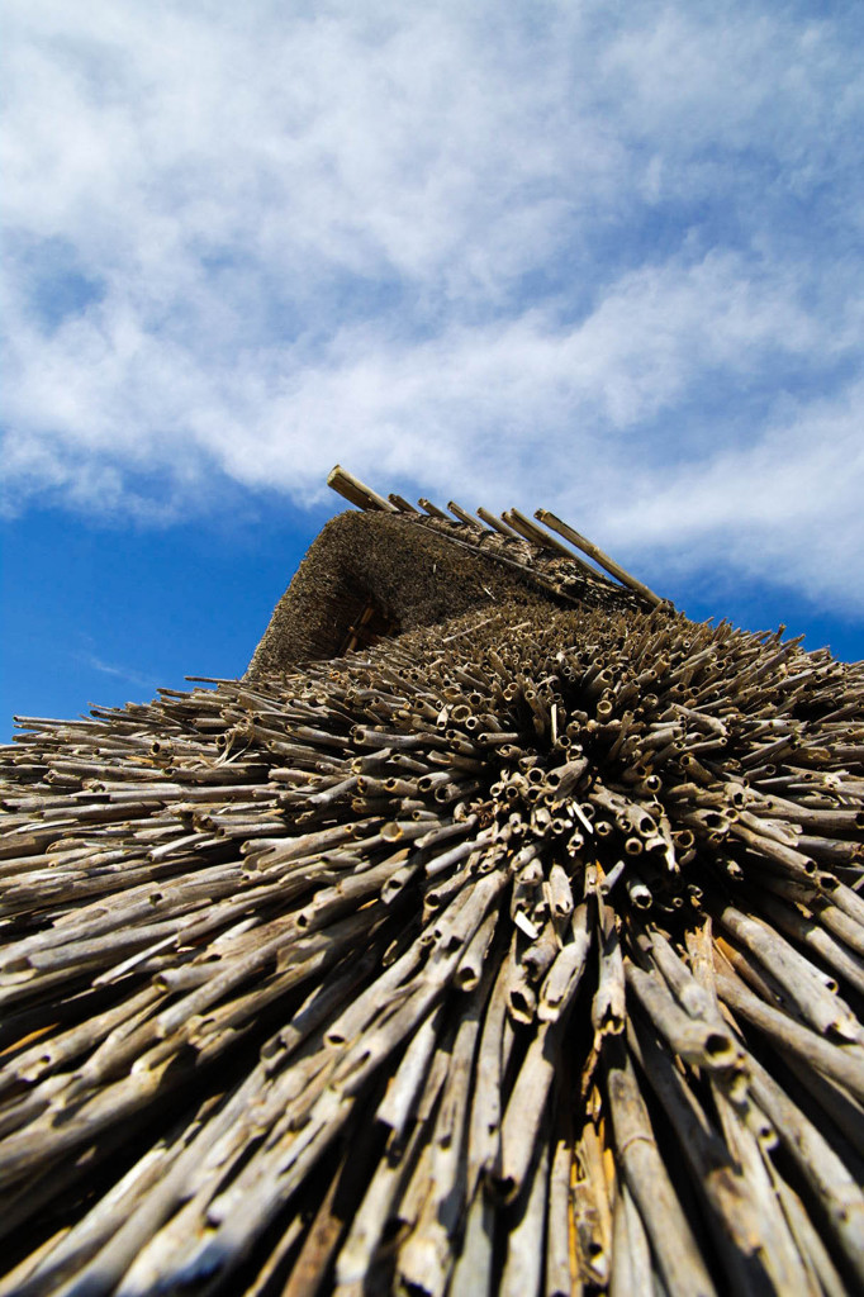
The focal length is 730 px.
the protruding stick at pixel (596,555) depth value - 423 cm
